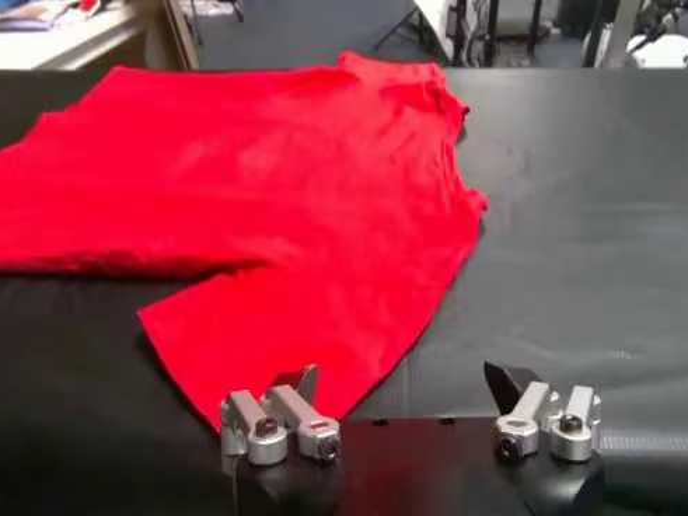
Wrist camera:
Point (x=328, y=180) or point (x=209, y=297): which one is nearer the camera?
Point (x=209, y=297).
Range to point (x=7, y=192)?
45.6 cm.
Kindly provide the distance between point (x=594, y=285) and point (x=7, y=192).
51.8 cm.
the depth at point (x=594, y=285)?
31.5 cm.
